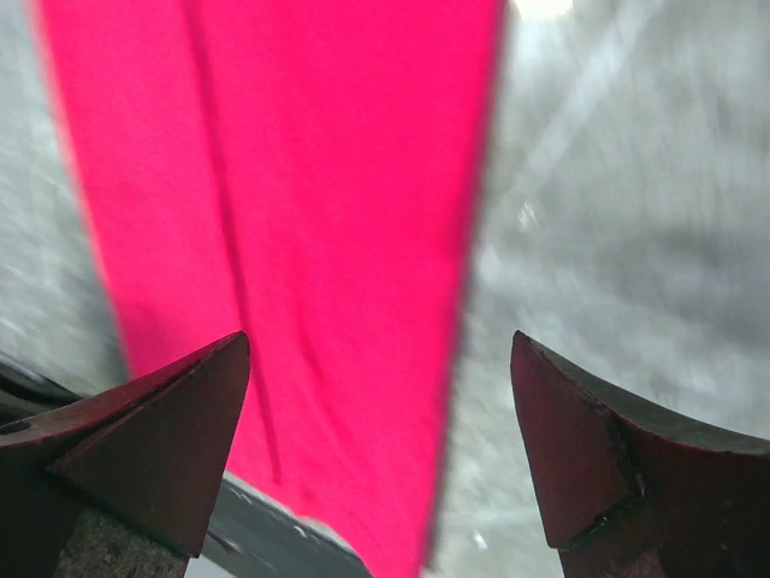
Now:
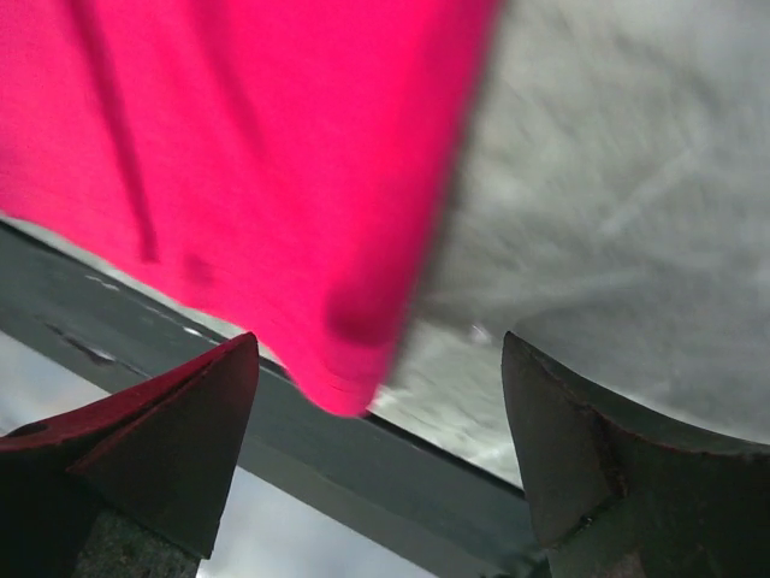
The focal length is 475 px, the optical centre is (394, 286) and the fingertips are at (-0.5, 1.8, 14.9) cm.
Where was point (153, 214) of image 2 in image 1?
[280, 459]
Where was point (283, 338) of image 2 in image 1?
[357, 537]
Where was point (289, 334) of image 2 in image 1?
[361, 534]
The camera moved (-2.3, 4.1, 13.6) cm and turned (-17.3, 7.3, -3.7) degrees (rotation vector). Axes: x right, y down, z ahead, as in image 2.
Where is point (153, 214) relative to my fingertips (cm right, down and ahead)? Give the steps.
Same point in image 1: (280, 459)
Lens distortion: small
With the camera's turn undone = (280, 459) rotated by (17.3, -7.3, 3.7) degrees = (216, 303)
Parallax in y = 303 − 214 = 89 px
Pixels from centre = 303 − 286 = 17 px
Depth = (focal length × move down − pixels from centre × move ahead) / parallax = (475 × 4.1 − 17 × 13.6) / 89 = (1947.5 − 231.2) / 89 = 1716.3 / 89 = 19.3 cm
Right of the camera = (x − centre x) × depth / focal length = (153 − 394) × 19.3 / 475 = -9.8 cm
Down from the camera = (y − centre y) × depth / focal length = (214 − 286) × 19.3 / 475 = -2.9 cm
From the fingertips = (right, down, depth) − fingertips = (-9.8, -2.9, 19.3) − (-0.5, 1.8, 14.9) = (-9.3, -4.7, 4.4) cm
If I closed now, would that point be between the fingertips? no
